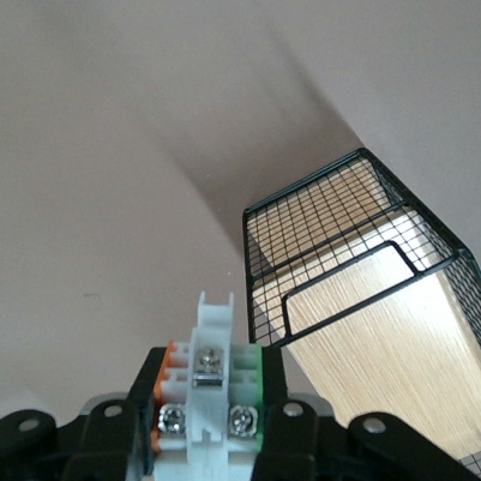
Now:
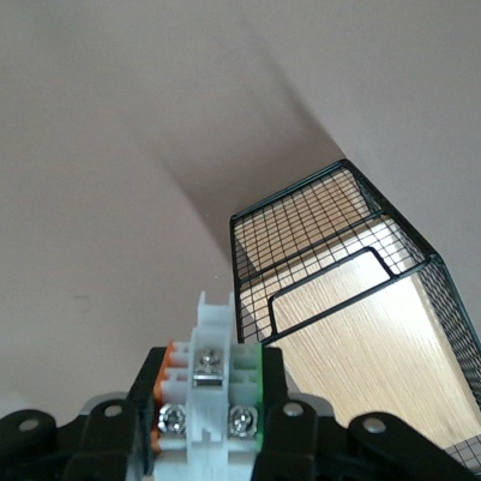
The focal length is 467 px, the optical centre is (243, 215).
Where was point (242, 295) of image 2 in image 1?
[255, 293]
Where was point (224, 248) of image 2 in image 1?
[237, 244]
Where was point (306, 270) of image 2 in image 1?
[322, 266]
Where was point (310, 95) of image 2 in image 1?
[325, 80]
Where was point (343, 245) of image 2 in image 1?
[362, 239]
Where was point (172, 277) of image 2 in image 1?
[184, 274]
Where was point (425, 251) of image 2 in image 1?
[452, 245]
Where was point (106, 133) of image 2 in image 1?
[112, 125]
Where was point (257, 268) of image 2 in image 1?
[271, 263]
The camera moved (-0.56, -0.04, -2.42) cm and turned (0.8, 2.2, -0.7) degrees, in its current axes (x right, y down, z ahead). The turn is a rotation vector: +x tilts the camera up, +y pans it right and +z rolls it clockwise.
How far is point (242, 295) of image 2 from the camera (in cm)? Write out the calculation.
Same point in image 1: (255, 293)
Lens distortion: small
Corrected for the turn = (255, 293) rotated by (-0.8, -2.2, 0.7) degrees = (236, 300)
Parallax in x = 236 - 242 = -6 px, too small to triangulate
Estimated depth ≈ 41.5 cm
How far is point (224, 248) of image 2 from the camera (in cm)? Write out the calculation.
Same point in image 1: (237, 244)
Lens distortion: small
Corrected for the turn = (237, 244) rotated by (-0.8, -2.2, 0.7) degrees = (219, 250)
Parallax in x = 219 - 224 = -5 px, too small to triangulate
Estimated depth ≈ 58.1 cm
